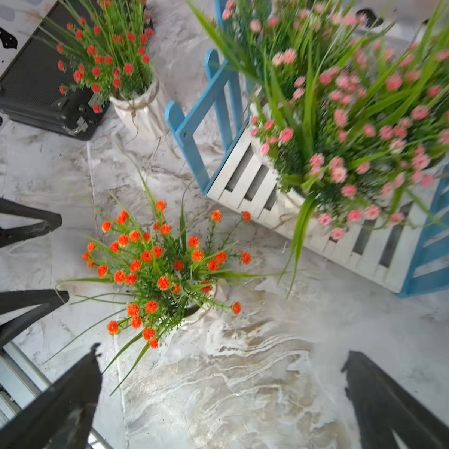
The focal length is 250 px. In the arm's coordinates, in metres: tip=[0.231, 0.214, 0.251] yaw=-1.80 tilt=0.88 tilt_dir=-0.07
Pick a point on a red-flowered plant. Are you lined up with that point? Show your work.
Red-flowered plant: at (101, 44)
Where the gripper would land if lowered vertically: (261, 346)
Offset right in the image ≈ -0.175 m
Offset up in the image ≈ 0.326 m
Image right, in the arm's axes = (cos(yaw), sin(yaw)) = (cos(-1.80), sin(-1.80)) = (-0.227, -0.974)
Image up, in the arm's axes = (-sin(yaw), cos(yaw)) = (0.974, -0.227)
Move = offset right · image right + offset up · image up = -0.175 · (-0.227, -0.974) + 0.326 · (0.974, -0.227) = (0.357, 0.096) m
Target = tip + move = (0.231, 0.214) + (0.357, 0.096) = (0.588, 0.310) m
Distance to move = √(0.357² + 0.096²) = 0.370 m
Lined up (within 0.02 m)? 0.370 ≥ 0.02, so no
